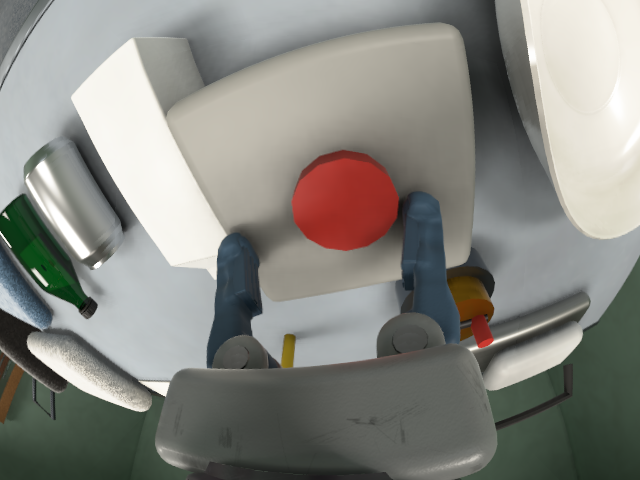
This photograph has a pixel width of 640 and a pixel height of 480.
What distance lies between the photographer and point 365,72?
7.9cm

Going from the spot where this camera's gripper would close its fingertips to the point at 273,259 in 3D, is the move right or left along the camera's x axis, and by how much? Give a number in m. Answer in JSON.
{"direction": "left", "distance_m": 0.027}

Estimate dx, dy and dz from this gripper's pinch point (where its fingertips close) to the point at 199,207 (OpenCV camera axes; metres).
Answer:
(-0.070, -0.013, 0.012)

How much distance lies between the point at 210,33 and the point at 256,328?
0.31 meters

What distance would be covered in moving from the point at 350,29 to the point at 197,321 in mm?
357

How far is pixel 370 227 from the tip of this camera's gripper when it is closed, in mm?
23

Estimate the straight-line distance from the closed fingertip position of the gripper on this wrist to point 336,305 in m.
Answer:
0.17

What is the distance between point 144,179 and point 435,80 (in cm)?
15.1

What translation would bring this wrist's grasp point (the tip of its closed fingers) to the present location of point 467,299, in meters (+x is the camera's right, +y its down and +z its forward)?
(0.115, 0.052, 0.060)

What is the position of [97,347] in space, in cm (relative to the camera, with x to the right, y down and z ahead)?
(-56.7, 27.4, 45.5)

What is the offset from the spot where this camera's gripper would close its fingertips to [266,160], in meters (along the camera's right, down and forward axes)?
(-0.024, -0.028, -0.021)

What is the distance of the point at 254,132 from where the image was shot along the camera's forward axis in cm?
9.4

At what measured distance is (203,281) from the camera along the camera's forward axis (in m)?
0.26

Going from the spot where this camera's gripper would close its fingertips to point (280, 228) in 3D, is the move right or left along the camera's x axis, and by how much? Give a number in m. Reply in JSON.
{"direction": "left", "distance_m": 0.021}

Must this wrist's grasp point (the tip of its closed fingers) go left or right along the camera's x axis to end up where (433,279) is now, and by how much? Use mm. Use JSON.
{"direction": "right", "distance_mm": 33}

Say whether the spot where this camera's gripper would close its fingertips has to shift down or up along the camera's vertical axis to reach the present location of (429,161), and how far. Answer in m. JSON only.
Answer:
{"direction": "up", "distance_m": 0.028}

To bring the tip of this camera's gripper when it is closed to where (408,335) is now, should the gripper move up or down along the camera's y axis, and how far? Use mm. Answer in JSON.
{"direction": "down", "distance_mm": 29}

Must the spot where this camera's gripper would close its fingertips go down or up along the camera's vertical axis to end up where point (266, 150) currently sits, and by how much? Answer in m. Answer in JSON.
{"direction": "up", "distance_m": 0.031}

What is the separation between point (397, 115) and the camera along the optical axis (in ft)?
0.29

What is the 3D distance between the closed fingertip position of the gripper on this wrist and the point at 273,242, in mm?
27
